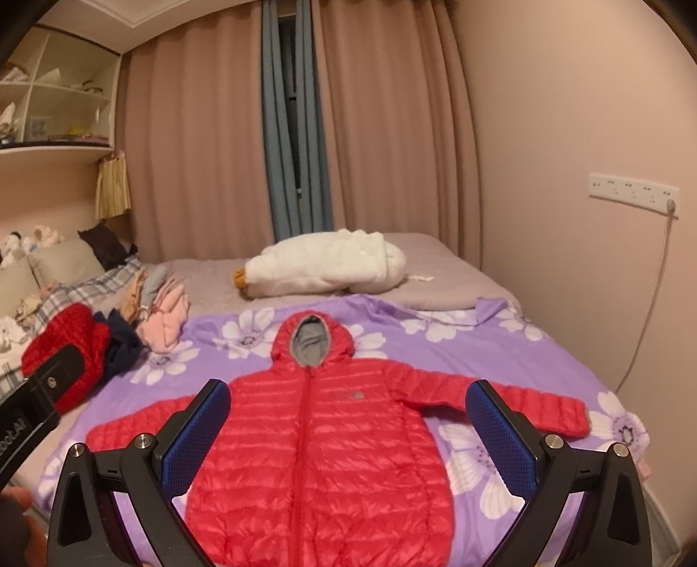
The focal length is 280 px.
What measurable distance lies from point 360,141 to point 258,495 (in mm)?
1534

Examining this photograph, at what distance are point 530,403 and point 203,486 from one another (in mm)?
544

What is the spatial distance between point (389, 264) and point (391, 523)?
0.720 meters

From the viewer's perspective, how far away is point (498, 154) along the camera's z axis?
122.5 cm

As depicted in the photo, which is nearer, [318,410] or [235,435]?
[235,435]

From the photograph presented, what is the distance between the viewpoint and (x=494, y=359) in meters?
0.551

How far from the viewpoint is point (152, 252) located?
146.2 cm

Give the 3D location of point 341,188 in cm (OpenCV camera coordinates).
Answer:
(-3.6, -52.0, 144.7)

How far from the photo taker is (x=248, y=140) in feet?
4.399

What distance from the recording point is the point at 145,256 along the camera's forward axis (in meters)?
1.458

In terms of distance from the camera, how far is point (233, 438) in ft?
1.246

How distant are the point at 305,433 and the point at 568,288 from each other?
1.082m

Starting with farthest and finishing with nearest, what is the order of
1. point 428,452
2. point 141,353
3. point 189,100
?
point 189,100 → point 141,353 → point 428,452

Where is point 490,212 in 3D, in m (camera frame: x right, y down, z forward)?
(0.828, -0.426, 1.441)

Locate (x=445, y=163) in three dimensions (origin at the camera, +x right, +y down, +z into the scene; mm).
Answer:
(564, -707, 1451)

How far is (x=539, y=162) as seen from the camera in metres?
0.917

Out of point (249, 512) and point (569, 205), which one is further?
point (569, 205)

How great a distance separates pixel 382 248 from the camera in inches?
34.68

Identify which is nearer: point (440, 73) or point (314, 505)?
point (314, 505)

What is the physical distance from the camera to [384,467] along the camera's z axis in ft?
1.074

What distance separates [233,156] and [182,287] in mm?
874

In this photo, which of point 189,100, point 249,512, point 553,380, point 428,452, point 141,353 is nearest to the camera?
point 249,512

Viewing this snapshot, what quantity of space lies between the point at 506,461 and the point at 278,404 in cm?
47.8
